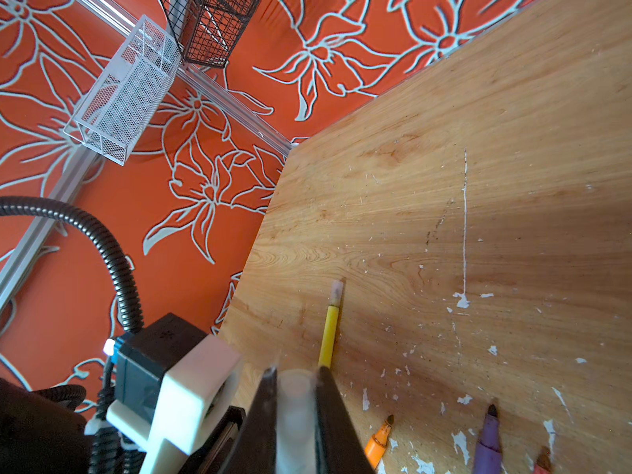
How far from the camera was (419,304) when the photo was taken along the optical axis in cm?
29.4

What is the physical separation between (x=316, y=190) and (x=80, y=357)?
0.605 m

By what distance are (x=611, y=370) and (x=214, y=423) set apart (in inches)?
9.35

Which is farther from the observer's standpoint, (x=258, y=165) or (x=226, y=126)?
(x=258, y=165)

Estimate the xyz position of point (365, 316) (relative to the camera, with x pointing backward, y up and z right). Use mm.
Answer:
(-339, -92, 60)

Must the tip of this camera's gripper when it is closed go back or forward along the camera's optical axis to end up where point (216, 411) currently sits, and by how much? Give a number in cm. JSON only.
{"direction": "forward", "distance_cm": 2.4}

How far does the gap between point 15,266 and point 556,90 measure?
2.800 feet

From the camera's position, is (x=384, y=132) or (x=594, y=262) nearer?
(x=594, y=262)

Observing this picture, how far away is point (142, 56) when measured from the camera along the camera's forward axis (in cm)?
51.6

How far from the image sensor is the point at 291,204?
0.649 m

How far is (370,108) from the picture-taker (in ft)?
1.780

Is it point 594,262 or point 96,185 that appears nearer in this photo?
point 594,262

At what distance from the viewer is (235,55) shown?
1.964 feet

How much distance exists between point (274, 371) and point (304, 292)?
37.1 cm

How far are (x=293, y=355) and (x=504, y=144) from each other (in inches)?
14.63

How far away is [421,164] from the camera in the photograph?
1.227 ft

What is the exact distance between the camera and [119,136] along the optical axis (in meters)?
0.475

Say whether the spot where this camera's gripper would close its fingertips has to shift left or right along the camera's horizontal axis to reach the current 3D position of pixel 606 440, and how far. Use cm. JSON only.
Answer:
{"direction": "right", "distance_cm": 17.8}

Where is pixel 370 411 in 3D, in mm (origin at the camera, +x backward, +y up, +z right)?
(-286, -169, 55)

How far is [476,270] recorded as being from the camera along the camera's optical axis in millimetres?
265

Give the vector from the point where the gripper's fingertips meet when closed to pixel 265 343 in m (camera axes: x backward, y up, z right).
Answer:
(-0.391, -0.135, -0.087)

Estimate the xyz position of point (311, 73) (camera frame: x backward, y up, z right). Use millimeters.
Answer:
(-580, 341, -13)

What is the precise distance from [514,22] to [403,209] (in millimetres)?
263

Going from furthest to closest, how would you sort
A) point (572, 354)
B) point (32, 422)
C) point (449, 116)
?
point (449, 116) → point (572, 354) → point (32, 422)

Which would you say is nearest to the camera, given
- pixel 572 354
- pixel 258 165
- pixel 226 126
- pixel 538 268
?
pixel 572 354

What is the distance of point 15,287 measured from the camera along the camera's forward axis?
1.548 ft

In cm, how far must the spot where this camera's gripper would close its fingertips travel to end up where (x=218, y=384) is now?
3.6
